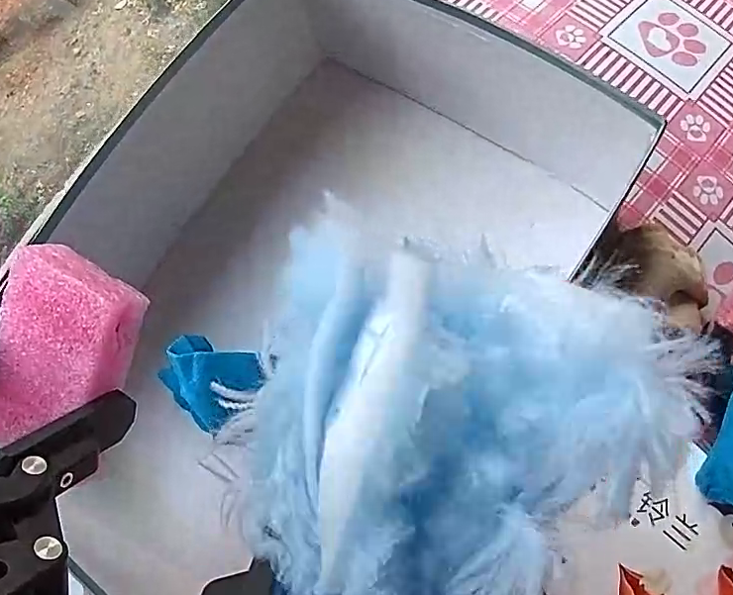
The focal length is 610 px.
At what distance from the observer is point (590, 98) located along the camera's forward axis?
9.35 inches

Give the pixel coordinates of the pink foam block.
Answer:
(54, 338)

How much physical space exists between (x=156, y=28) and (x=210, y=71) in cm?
179.8

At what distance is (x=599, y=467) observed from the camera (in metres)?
0.088

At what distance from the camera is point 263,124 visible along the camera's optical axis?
0.350 metres

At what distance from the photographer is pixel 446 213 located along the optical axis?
322mm

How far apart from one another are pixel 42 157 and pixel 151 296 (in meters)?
1.738

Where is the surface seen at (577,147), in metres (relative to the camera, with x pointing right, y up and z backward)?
(0.101, 0.074, -0.277)

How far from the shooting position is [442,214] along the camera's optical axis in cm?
32.2

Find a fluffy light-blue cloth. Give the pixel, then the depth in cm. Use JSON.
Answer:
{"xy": [426, 407], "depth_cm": 9.0}

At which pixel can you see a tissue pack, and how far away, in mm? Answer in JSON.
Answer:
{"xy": [695, 587], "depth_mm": 196}

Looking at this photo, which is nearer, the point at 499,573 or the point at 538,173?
the point at 499,573

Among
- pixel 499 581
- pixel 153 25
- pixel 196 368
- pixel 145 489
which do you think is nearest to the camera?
pixel 499 581

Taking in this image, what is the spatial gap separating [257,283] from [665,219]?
226mm

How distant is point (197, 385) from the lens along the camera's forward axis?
26.0 centimetres

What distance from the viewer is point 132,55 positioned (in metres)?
1.765

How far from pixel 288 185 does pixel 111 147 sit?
11.1 centimetres

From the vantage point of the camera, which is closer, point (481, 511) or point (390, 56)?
point (481, 511)

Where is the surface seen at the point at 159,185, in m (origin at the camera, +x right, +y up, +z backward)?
(-0.106, 0.059, -0.299)

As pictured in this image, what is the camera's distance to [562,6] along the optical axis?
0.347m
